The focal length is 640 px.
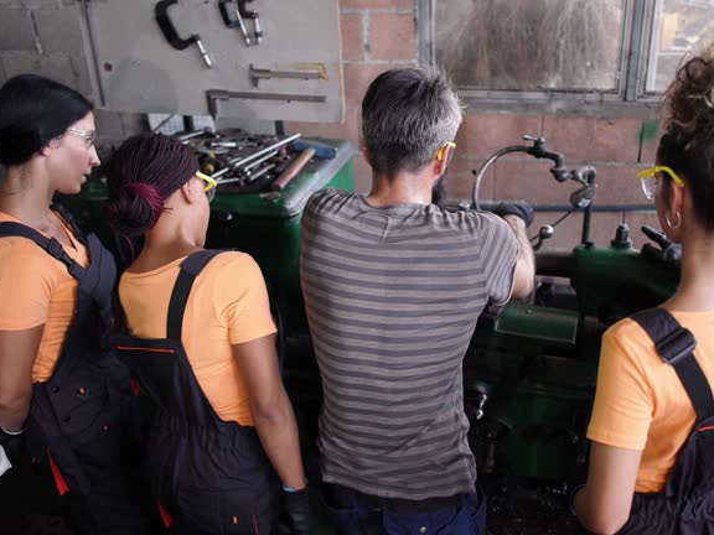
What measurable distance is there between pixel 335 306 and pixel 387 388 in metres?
0.17

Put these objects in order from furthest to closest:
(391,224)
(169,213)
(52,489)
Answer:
(52,489)
(169,213)
(391,224)

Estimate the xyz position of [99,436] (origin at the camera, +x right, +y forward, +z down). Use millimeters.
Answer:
(-602, 1555, 397)

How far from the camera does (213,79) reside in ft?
8.15

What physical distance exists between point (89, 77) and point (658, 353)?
2529 millimetres

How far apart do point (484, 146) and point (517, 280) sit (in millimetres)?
1475

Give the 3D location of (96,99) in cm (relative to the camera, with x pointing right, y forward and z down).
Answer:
(-106, 269, -68)

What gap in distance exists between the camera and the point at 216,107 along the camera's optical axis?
2.51 m

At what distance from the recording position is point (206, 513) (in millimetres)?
1320

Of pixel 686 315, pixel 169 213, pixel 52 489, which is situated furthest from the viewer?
pixel 52 489

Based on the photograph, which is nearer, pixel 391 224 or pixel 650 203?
pixel 391 224

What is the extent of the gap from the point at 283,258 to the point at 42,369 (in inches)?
27.2

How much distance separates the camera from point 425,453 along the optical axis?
3.82 feet

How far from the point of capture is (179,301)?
3.79 feet

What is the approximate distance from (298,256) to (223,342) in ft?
2.40

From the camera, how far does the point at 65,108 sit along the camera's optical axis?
1444 mm

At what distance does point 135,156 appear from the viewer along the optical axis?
121 cm

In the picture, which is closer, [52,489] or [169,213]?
[169,213]

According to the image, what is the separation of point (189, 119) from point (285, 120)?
0.42 metres

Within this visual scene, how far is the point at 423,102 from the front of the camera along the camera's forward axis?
1051 millimetres

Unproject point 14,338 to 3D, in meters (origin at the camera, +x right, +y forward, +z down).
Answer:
(-0.65, 1.27, 0.14)

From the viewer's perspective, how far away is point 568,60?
237 centimetres

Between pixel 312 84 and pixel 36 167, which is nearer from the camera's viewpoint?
pixel 36 167
